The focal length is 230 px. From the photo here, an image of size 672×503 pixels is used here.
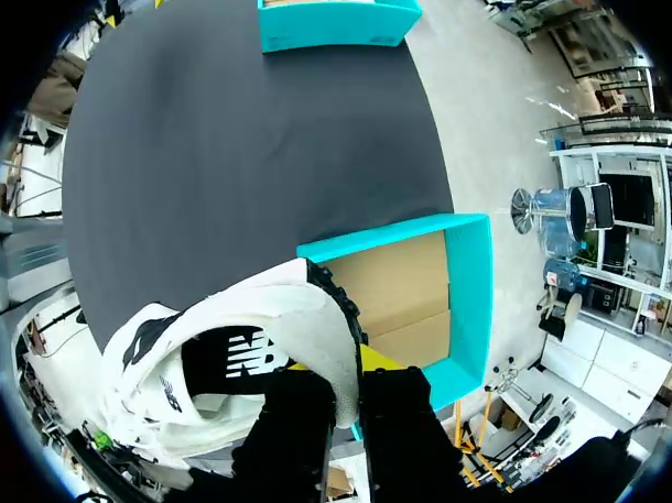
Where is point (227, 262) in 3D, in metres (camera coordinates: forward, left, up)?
(0.385, 0.196, -0.018)

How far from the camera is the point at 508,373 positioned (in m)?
1.621

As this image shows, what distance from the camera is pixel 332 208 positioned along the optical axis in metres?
0.403

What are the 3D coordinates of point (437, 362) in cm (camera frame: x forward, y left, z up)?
(49.0, -25.2, -27.7)

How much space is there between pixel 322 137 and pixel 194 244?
11.90 inches

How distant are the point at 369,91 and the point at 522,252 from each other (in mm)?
1891

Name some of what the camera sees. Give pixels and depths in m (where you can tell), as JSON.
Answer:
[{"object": "open shoebox", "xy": [420, 287], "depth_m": 0.449}, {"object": "shoe", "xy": [231, 353]}]

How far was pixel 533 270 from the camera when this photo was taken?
154.6 cm

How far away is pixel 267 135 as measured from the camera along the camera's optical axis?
0.364m

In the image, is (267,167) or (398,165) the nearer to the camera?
(267,167)

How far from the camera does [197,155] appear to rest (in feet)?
1.133

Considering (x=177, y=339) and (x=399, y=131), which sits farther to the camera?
(x=399, y=131)

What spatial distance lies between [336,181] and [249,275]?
229 mm

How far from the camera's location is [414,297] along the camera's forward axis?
0.451m

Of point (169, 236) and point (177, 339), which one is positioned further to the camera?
point (169, 236)

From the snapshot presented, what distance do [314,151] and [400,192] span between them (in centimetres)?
17.7

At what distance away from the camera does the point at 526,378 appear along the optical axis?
1690mm

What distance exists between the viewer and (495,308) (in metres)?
1.503
